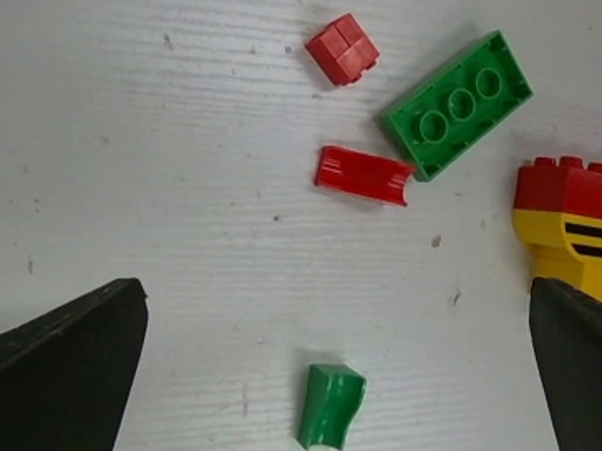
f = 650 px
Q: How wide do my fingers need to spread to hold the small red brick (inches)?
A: About 0.8 inches across.
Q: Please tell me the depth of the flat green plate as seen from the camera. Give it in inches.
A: 10.4 inches or so.
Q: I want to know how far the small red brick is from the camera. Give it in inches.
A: 9.3 inches or so.
